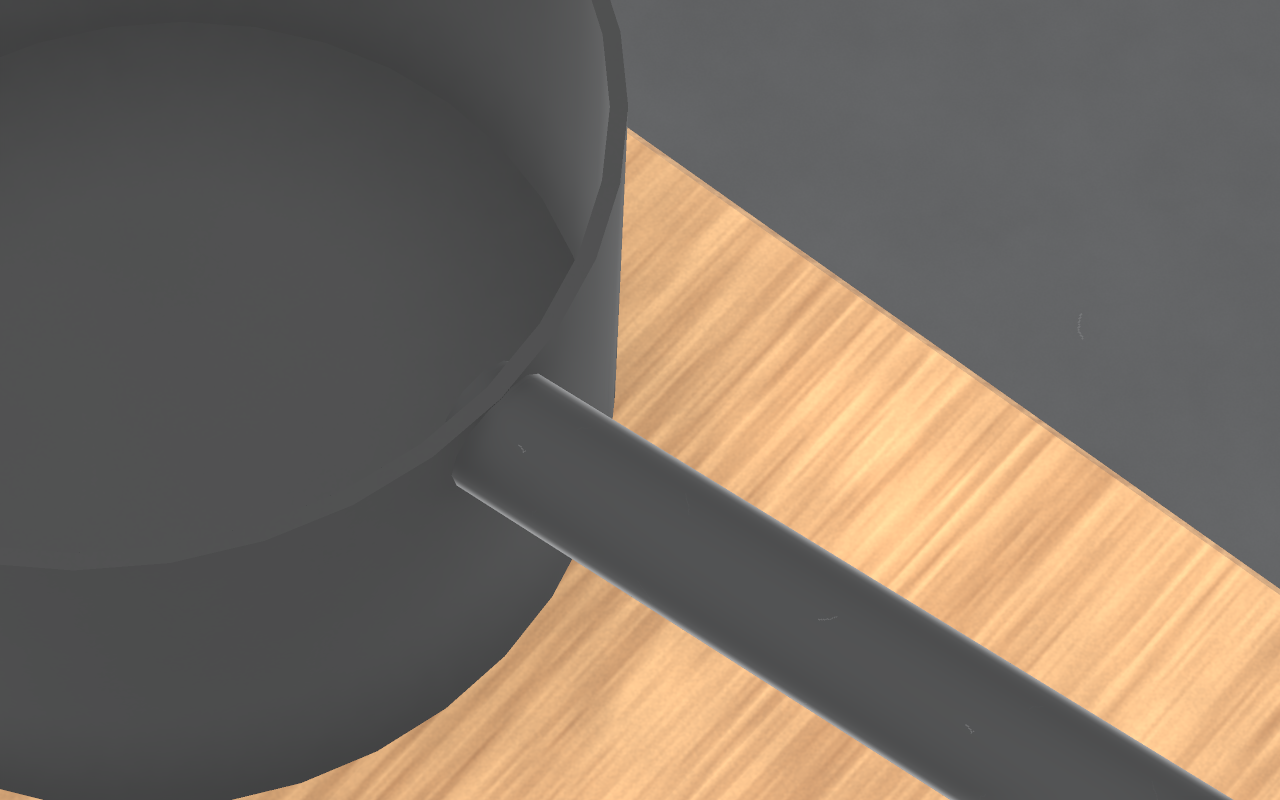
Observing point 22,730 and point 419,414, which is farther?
point 419,414

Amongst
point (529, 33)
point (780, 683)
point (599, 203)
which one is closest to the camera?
point (780, 683)

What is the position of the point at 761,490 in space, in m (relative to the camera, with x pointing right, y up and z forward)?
(0.022, -0.016, 0.776)

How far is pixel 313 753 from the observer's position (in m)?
0.739

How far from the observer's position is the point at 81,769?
0.731 metres

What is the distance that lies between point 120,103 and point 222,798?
144 mm

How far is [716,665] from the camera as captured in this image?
2.490ft

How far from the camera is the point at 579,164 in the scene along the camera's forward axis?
0.765 metres

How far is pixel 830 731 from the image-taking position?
2.469 ft

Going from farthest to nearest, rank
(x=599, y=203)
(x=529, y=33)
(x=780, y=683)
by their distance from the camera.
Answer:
(x=529, y=33), (x=599, y=203), (x=780, y=683)

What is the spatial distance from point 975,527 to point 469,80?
0.413 ft

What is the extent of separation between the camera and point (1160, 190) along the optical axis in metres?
1.645

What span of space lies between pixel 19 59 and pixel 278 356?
3.27 inches

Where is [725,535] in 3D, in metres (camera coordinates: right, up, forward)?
(0.013, -0.021, 0.655)

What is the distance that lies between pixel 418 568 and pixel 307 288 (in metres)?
0.106

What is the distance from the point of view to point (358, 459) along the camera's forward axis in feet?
2.541

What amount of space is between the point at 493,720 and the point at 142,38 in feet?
0.515

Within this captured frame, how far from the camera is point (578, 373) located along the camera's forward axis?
71.1 centimetres

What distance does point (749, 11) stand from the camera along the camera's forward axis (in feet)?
5.531

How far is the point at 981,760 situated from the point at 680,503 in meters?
0.065

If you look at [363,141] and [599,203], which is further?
[363,141]

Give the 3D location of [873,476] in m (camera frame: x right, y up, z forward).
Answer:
(0.042, -0.014, 0.778)
